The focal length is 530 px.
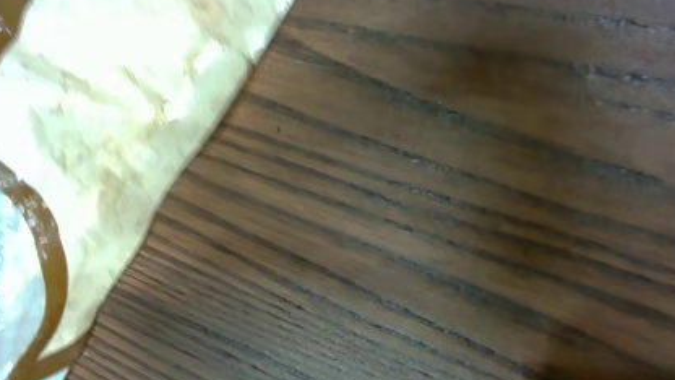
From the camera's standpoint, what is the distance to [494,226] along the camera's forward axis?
0.106 metres

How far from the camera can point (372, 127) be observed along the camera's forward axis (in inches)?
4.31

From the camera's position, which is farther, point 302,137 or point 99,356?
point 99,356

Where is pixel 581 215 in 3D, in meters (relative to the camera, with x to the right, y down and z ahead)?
(0.044, 0.005, 0.101)

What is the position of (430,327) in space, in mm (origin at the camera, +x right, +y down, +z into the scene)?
(19, 29, 112)

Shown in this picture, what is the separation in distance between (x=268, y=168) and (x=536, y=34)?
0.190ft

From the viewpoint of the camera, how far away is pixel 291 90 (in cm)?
11.3

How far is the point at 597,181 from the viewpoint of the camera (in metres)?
0.100

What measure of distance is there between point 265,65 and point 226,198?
0.103ft

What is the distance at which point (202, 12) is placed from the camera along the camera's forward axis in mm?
107

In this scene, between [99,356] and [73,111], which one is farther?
[99,356]

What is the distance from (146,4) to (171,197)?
1.75 inches

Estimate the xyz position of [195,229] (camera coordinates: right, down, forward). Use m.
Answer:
(-0.034, 0.010, 0.124)

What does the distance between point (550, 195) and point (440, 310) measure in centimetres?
3.1

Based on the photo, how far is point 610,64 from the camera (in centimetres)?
9.7

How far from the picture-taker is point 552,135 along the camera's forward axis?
0.101m

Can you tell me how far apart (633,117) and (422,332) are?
0.182 ft

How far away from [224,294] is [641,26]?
9.8 cm

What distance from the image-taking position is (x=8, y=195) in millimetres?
113

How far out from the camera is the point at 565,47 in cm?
9.9

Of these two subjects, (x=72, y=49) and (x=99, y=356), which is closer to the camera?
(x=72, y=49)
